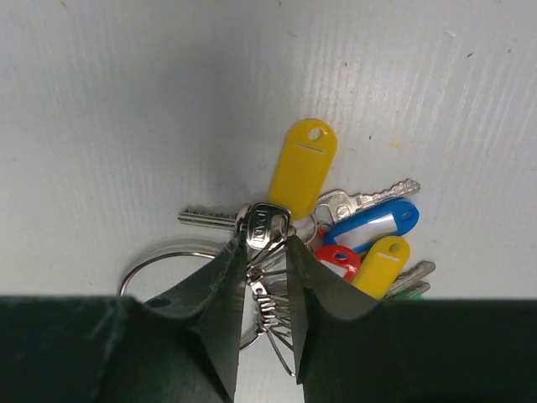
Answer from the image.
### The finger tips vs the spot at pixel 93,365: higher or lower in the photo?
The finger tips are higher in the photo.

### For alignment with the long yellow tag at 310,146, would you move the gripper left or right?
The answer is right.

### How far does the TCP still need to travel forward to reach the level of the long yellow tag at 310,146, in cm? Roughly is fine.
3 cm or so.

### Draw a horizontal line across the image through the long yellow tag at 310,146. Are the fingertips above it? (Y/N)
N.

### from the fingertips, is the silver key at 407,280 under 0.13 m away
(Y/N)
Y

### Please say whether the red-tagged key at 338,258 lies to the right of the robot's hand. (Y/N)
Y

